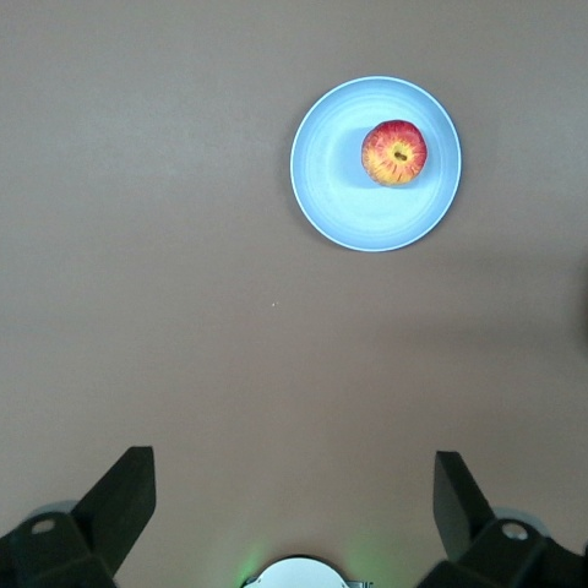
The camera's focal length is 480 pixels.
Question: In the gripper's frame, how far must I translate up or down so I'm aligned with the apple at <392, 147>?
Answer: Up 19.5 cm

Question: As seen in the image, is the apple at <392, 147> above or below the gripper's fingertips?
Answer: Above

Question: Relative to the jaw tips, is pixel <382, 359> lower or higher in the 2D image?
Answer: Higher

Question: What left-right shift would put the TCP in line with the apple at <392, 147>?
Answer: Right 8.3 cm

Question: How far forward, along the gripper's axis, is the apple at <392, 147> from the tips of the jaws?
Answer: Around 36.7 cm

